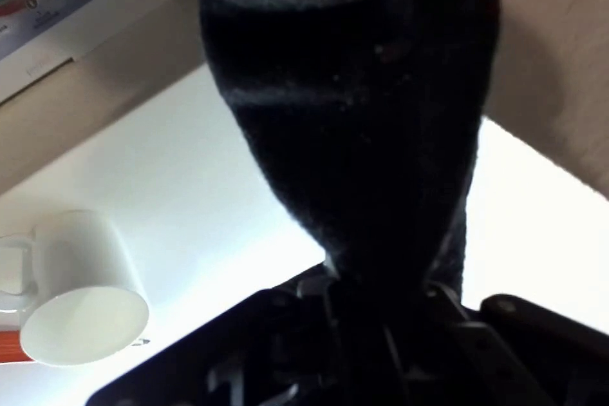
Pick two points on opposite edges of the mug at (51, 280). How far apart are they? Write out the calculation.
Physical span ≈ 11.7 cm
Endpoints: (32, 229), (84, 363)
Span in pixels = sqrt((84 - 32)^2 + (363 - 229)^2) = 144 px
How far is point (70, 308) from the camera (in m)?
0.335
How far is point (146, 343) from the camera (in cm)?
57.4
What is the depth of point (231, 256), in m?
0.533
